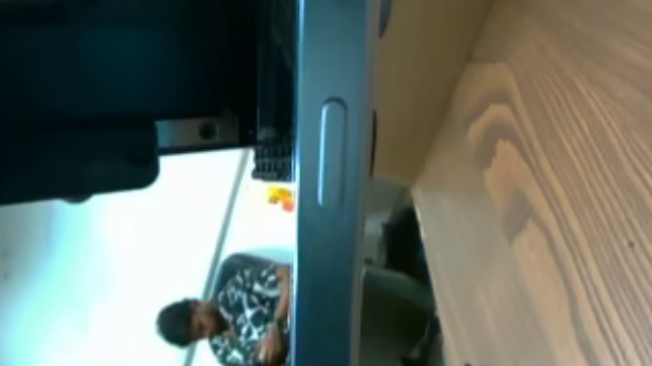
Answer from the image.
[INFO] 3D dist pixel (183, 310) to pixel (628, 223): 2537 mm
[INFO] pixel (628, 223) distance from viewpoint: 409 mm
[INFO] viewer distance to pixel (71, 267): 3099 mm
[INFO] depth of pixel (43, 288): 3140 mm
